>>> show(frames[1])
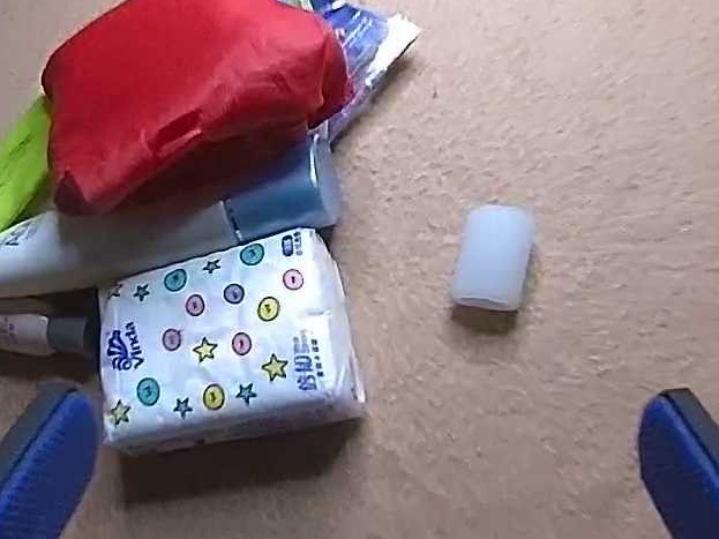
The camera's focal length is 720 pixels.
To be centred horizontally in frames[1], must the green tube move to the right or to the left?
Right

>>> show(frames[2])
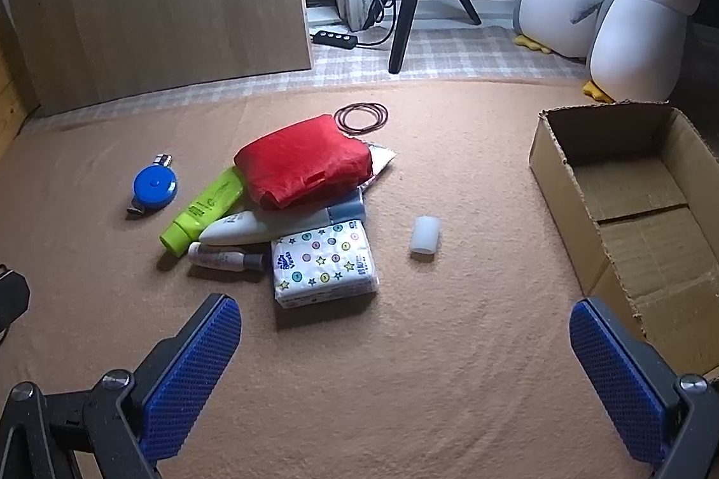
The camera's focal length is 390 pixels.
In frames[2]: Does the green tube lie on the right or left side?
Left

